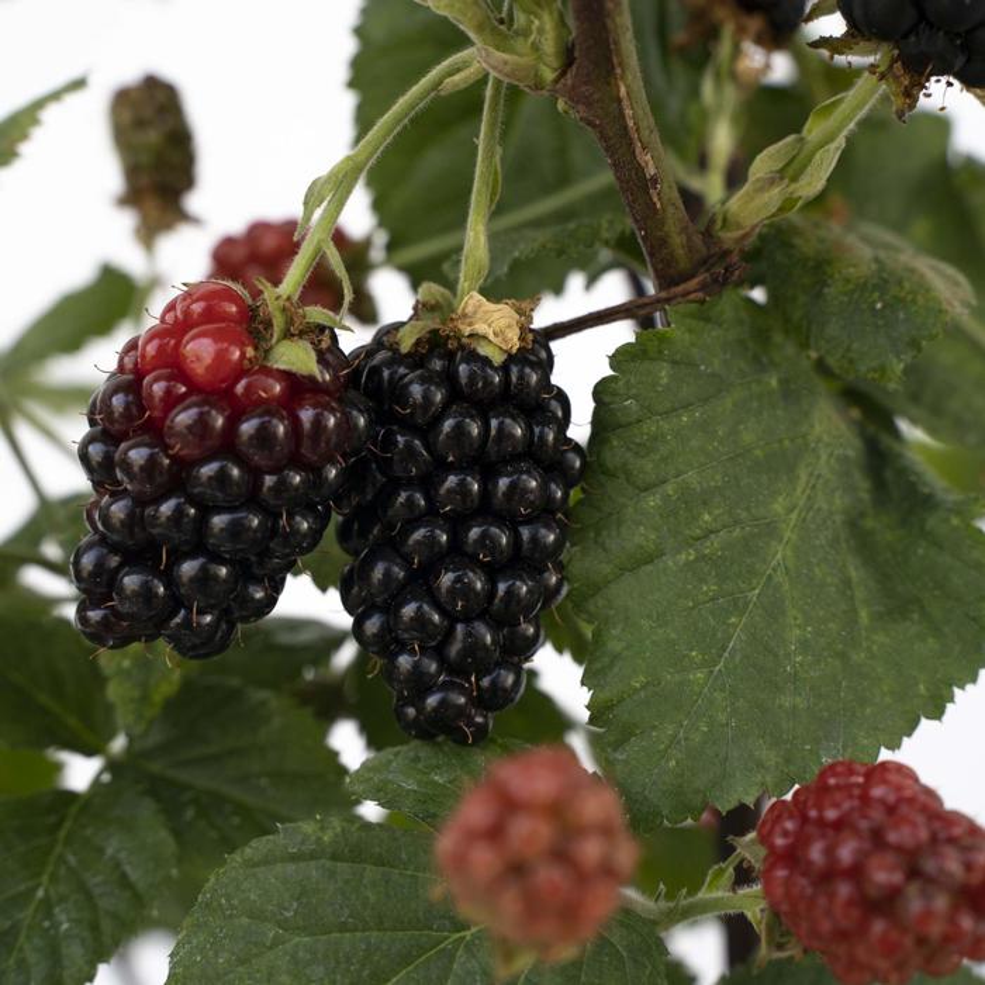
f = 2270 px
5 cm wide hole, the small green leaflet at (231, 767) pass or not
yep
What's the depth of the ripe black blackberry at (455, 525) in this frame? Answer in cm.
20.3 cm
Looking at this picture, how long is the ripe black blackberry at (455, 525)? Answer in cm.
3.5 cm
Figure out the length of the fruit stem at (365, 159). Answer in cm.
2.8 cm
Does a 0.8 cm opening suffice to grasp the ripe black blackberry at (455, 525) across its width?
nope
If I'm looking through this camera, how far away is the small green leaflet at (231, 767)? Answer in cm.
26.5 cm
